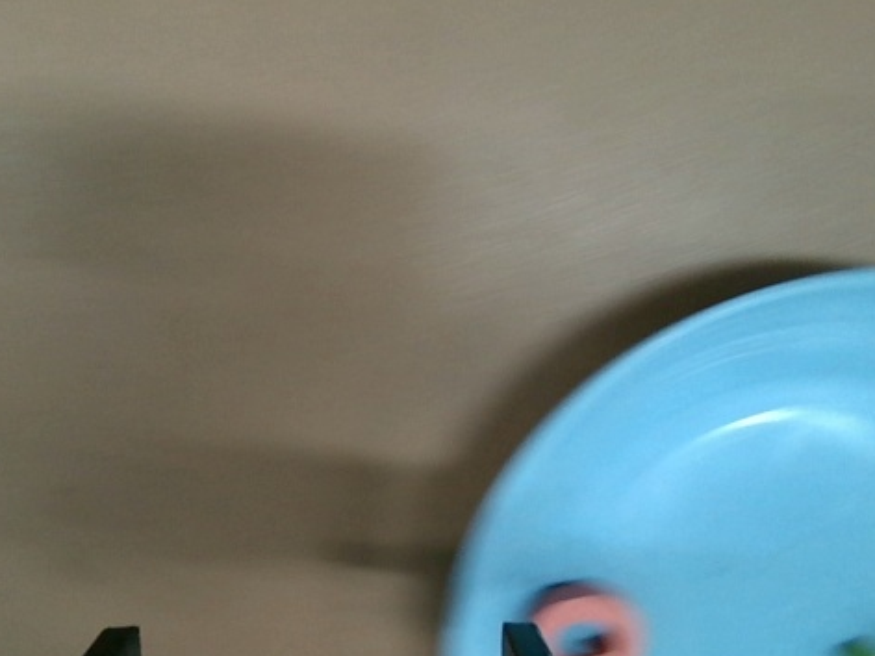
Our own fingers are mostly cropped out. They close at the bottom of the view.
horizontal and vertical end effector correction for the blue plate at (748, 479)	0.11 meters to the right, then 0.03 meters up
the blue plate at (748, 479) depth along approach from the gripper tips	0.03 meters
